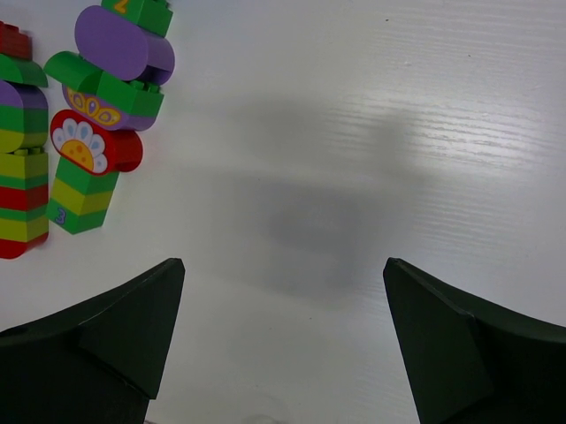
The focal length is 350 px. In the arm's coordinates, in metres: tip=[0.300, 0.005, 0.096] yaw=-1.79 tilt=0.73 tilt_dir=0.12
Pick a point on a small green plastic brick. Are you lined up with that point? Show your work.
Small green plastic brick: at (19, 71)
Where the gripper would land if lowered straight down: (328, 220)
Gap right in the picture ≈ -0.237 m
Gap up in the picture ≈ 0.112 m
Picture right, in the arm's axes = (cos(yaw), sin(yaw)) = (cos(-1.79), sin(-1.79)) = (-0.217, -0.976)
Picture up, in the arm's axes = (-sin(yaw), cos(yaw)) = (0.976, -0.217)
Move = gap right × picture right + gap up × picture up = -0.237 × (-0.217, -0.976) + 0.112 × (0.976, -0.217) = (0.161, 0.207) m
New position = tip + move = (0.300, 0.005) + (0.161, 0.207) = (0.461, 0.212) m
Length of the move = √(0.161² + 0.207²) = 0.262 m
Lined up (within 0.02 m)? 0.262 ≥ 0.02, so no
